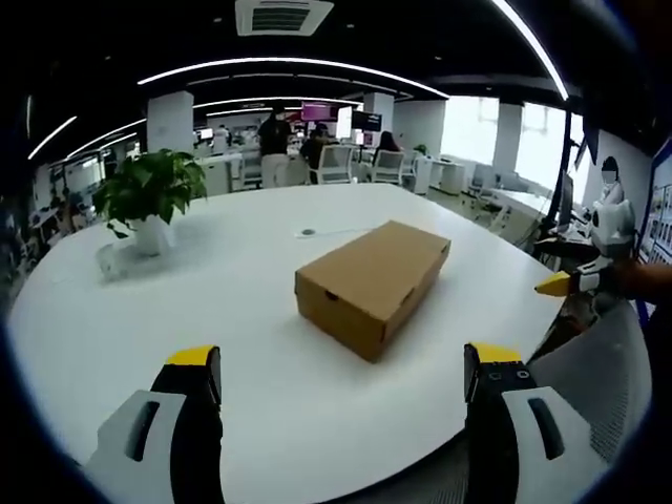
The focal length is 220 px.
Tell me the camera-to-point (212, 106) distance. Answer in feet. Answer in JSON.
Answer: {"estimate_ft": 15}
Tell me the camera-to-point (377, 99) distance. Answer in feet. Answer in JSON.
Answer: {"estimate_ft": 18}
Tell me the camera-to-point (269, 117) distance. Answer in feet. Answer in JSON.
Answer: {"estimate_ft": 8}
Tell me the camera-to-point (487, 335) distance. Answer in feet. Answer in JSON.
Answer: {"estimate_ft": 1}
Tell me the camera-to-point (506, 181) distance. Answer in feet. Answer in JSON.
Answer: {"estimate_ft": 11}
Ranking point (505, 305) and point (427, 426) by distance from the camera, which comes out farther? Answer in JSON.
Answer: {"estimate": "point (505, 305)"}
